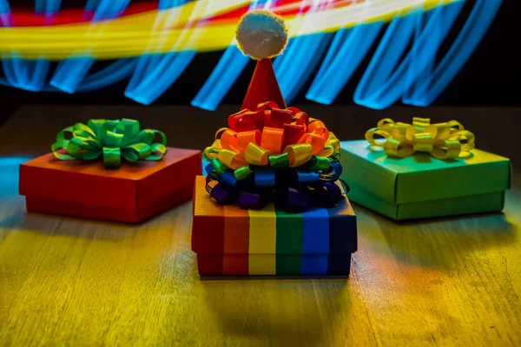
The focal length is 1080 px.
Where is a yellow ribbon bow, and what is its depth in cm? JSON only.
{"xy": [422, 138], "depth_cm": 109.9}
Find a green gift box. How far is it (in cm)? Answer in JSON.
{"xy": [424, 182], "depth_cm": 106.5}
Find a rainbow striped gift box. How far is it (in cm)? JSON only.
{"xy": [270, 238], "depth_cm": 93.5}
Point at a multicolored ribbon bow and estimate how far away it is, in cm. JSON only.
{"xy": [274, 160], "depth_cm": 94.9}
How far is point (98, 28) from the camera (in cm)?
140.8
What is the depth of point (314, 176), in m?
0.95
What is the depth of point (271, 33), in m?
1.07
